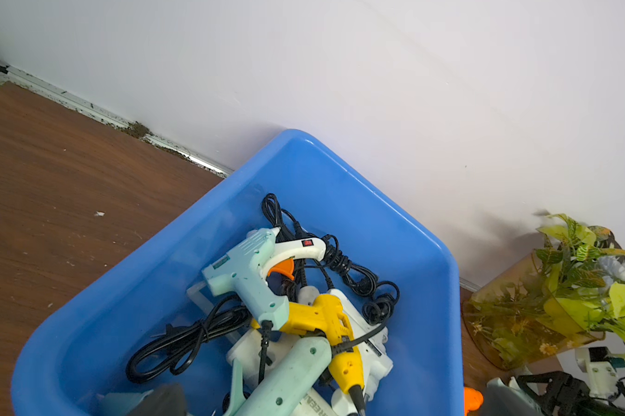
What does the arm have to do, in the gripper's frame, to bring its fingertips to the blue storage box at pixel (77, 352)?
Left 5.7 in; down 2.4 in; forward 2.6 in.
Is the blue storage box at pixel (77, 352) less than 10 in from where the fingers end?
Yes.
